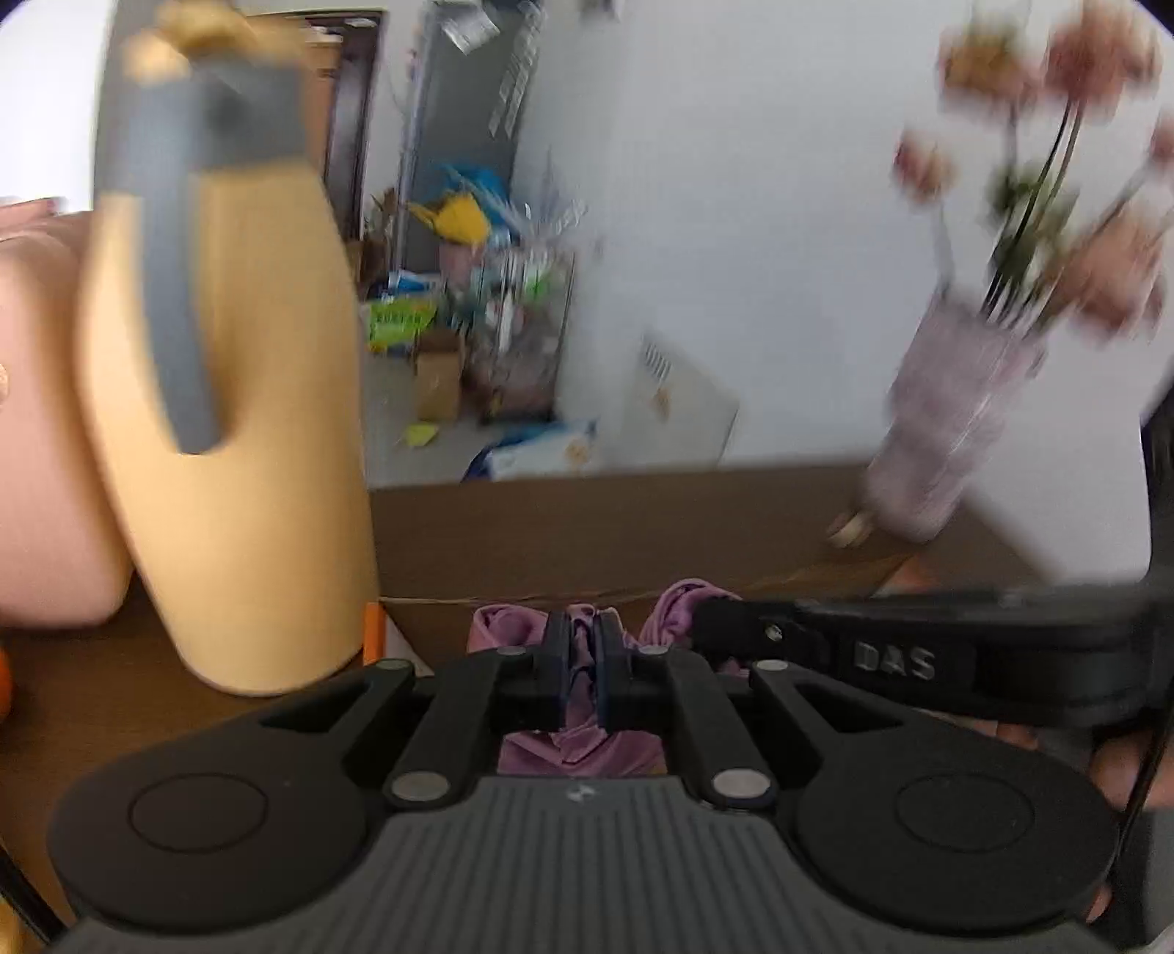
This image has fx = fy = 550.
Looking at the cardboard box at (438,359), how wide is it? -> 6.7 inches.
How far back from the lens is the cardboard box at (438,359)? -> 74.0 inches.
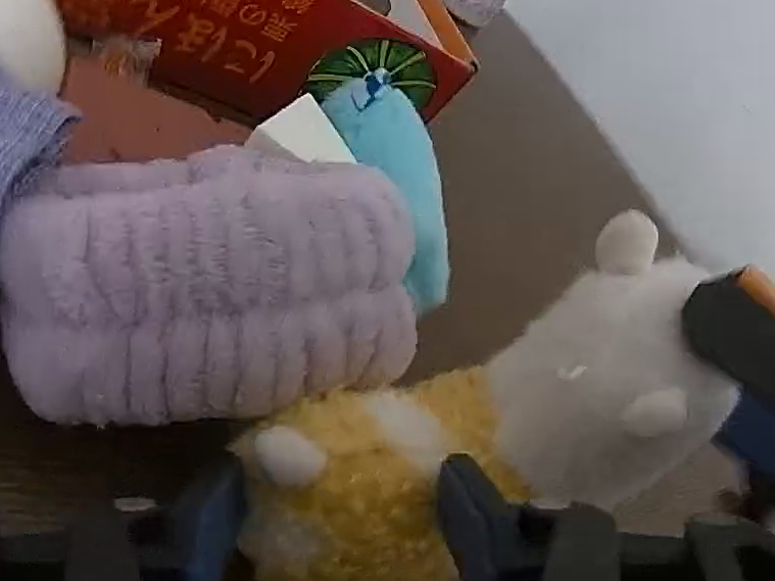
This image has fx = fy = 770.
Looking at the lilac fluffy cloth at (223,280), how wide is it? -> 2.3 inches.
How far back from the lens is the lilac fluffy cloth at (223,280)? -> 6.2 inches.
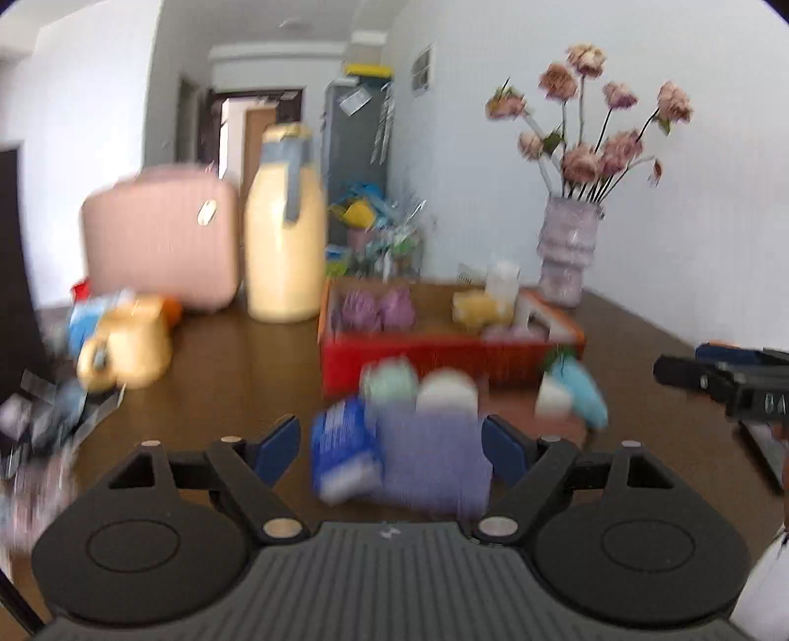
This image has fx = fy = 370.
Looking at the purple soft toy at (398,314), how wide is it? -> 2.0 inches.
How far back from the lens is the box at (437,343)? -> 15.5 inches.
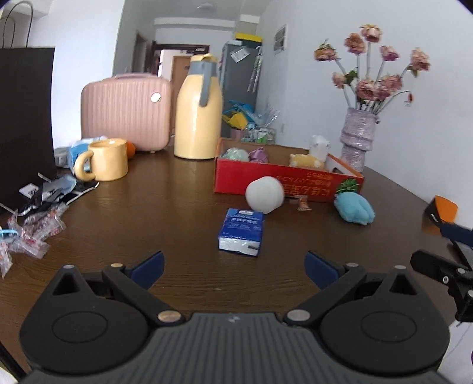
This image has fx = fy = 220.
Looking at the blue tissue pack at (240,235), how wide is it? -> 2.1 inches.
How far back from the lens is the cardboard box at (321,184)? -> 17.1 inches.
